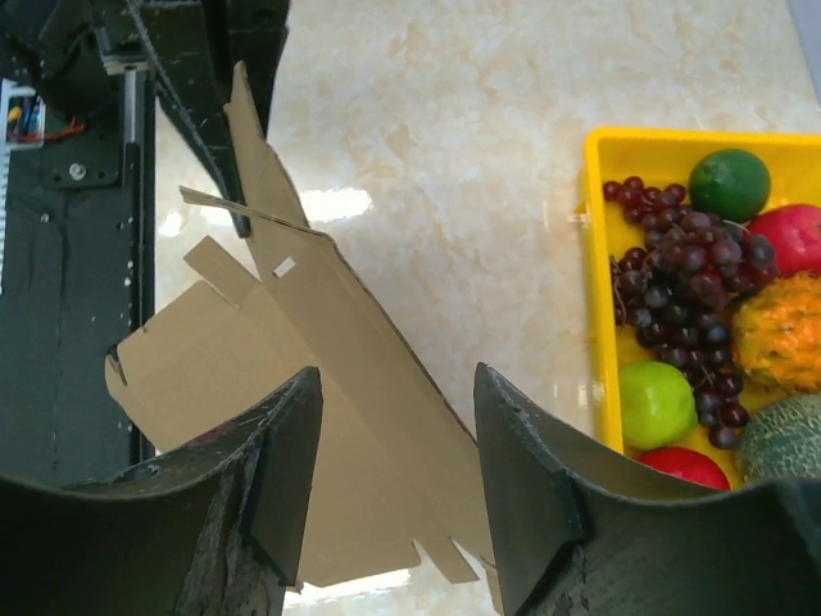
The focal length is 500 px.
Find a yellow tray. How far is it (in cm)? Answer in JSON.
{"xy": [662, 157], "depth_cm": 47.4}
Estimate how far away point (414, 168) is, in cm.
50.2
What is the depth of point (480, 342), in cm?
46.7
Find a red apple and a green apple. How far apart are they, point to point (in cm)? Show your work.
Red apple: pixel (790, 227), depth ≈ 43.3 cm
Green apple: pixel (657, 394), depth ≈ 39.7 cm
Difference in the image plane ≈ 19.4 cm
Depth difference = 43.3 − 39.7 = 3.6 cm
Distance = √(difference in the image plane² + depth difference²) = √(19.4² + 3.6²) = 19.7 cm
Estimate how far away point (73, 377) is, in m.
0.438
